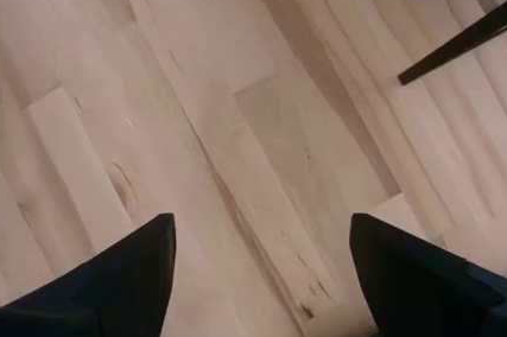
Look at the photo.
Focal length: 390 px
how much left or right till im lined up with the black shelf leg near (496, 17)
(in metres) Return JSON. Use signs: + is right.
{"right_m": 0.134}

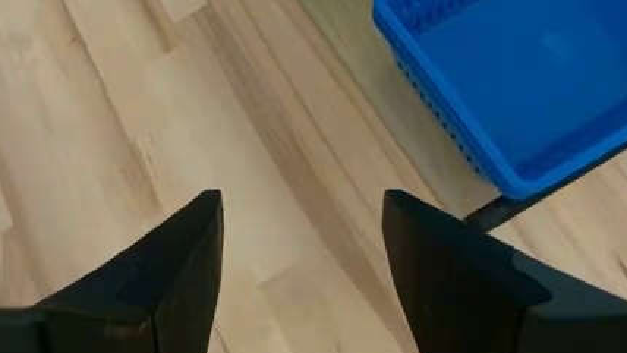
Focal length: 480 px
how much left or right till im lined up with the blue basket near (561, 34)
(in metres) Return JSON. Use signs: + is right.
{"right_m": 0.152}

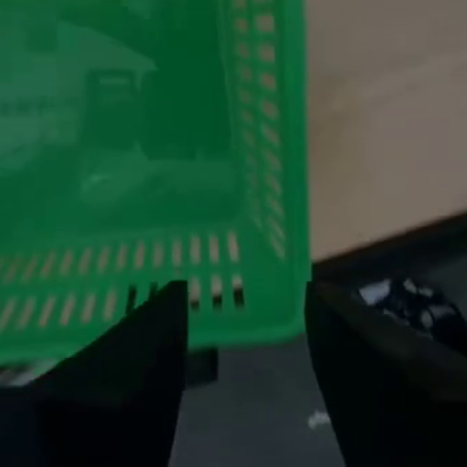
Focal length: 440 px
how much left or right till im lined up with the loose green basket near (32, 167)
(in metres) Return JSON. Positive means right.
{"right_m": -0.080}

